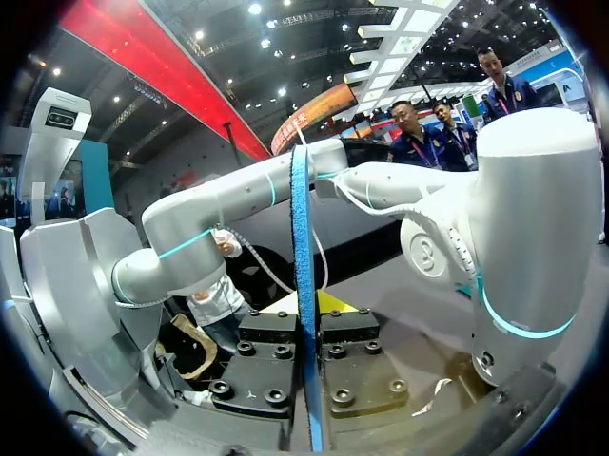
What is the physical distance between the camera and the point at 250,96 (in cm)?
535.2

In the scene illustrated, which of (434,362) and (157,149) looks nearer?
(434,362)

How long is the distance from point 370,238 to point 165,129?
258.05 inches

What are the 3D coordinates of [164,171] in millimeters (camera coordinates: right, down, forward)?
(-4891, -1598, 5426)

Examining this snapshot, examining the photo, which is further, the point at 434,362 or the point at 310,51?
the point at 310,51

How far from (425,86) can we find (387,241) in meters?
7.08

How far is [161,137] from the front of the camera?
4901mm

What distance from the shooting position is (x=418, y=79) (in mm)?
5583

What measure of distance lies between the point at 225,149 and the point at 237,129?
845 mm

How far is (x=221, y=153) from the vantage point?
5.79 metres

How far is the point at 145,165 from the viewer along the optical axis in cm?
525.4

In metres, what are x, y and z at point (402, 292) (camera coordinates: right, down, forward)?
(0.348, 0.275, 0.661)

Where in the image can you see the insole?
(303, 218)

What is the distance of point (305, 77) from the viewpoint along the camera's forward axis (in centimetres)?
526.3

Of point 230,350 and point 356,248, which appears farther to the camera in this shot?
point 356,248

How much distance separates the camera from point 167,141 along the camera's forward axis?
206.58 inches

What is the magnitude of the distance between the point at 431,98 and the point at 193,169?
9013 millimetres

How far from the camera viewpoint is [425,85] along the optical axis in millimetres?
5608
